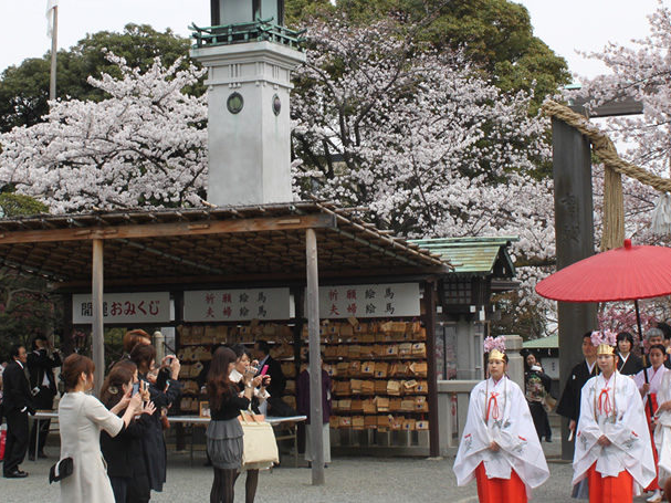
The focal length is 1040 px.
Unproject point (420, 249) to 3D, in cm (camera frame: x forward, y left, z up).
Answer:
(1311, -107, 3)

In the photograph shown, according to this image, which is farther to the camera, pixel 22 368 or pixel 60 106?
pixel 60 106

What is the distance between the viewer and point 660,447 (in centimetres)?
951

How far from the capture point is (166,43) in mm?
29224

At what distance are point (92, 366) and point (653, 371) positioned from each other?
5.70 meters

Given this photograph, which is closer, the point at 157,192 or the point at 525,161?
the point at 157,192

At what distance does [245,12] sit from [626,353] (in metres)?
8.98

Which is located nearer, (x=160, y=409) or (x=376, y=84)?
(x=160, y=409)

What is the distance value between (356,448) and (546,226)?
10.7m

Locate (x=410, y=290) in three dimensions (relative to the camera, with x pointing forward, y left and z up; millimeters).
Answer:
(13937, -1004, -517)

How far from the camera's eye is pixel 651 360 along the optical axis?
10.0m

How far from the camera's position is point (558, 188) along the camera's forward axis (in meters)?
12.9

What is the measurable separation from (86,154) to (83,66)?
9516mm

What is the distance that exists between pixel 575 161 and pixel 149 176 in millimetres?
11147

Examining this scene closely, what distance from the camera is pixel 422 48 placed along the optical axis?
26.1 m

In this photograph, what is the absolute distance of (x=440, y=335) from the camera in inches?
783

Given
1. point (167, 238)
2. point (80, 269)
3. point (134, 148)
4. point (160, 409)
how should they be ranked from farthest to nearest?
point (134, 148) → point (80, 269) → point (167, 238) → point (160, 409)

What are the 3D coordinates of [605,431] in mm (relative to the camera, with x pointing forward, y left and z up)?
(8834, -2271, -1518)

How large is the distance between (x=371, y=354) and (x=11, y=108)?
20.2 m

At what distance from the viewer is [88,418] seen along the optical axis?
668 cm

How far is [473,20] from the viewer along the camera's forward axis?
27.3 m

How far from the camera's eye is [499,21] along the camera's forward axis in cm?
2809

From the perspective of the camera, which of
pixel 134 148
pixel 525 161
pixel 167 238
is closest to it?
pixel 167 238
